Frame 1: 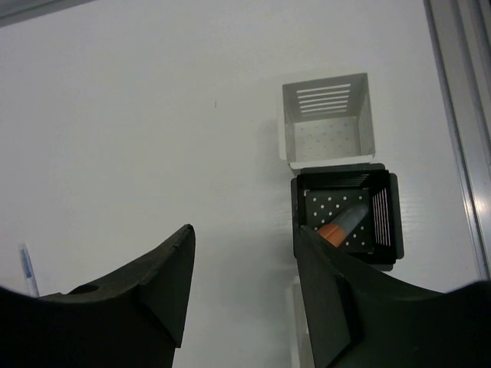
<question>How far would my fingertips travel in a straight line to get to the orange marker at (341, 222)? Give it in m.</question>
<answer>0.164</answer>
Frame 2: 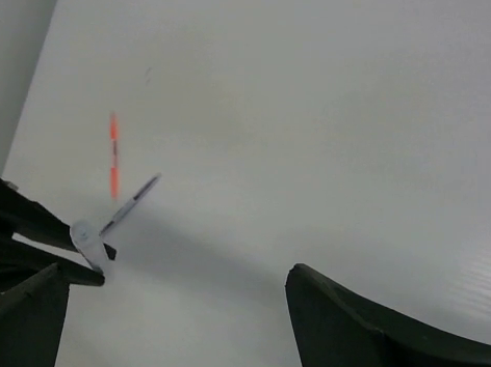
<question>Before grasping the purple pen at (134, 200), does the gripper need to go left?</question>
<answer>yes</answer>
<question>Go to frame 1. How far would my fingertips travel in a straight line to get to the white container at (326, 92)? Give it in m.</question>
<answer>0.199</answer>
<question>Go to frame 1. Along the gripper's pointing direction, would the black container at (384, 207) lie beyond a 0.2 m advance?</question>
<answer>no</answer>
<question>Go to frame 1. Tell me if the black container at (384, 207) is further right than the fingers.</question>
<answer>yes</answer>
